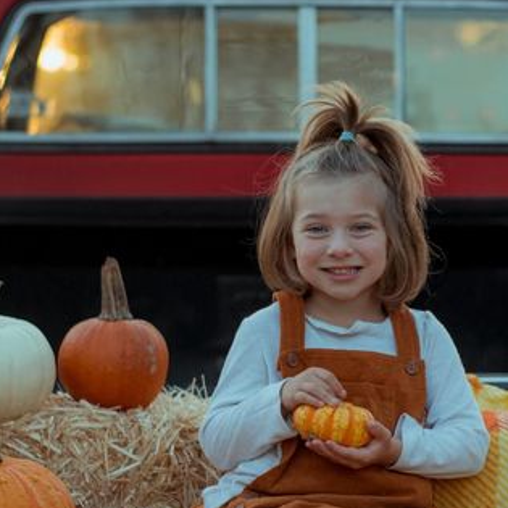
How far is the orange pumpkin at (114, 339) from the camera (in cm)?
400.4
